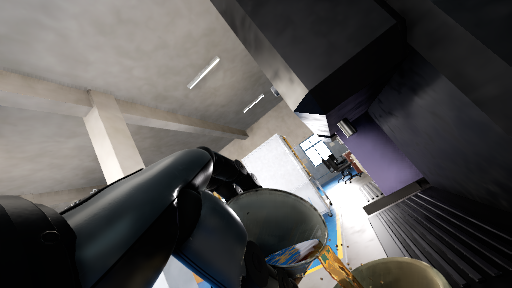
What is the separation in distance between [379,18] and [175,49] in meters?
4.938

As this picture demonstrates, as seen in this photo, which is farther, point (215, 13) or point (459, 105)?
point (215, 13)

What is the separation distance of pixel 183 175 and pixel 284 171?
387.1cm

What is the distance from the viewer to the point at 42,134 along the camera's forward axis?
166.47 inches

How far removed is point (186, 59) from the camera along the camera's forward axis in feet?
15.196

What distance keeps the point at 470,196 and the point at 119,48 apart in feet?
15.770

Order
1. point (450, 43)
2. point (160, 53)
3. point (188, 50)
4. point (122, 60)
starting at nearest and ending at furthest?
point (450, 43), point (122, 60), point (160, 53), point (188, 50)

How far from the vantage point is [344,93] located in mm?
193

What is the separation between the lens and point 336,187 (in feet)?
19.794

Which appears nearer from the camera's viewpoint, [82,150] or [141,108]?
[141,108]

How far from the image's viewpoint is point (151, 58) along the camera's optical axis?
4.116 metres

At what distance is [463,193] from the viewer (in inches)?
11.09

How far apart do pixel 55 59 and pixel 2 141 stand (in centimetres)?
237.3

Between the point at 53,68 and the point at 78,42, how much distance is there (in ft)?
2.236

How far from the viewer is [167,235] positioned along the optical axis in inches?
2.55

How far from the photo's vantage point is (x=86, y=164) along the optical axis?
5.896m

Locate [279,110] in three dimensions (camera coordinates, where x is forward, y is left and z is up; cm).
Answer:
(1025.0, -127.6, 181.9)

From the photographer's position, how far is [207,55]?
16.007ft

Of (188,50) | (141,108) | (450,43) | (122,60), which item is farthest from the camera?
(141,108)

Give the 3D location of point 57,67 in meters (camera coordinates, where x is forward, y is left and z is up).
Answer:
(3.310, 3.480, 1.341)

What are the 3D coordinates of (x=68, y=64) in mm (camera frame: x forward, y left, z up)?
(3362, 3339, 1416)

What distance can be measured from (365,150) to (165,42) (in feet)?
15.351

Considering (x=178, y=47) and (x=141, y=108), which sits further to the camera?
(x=141, y=108)
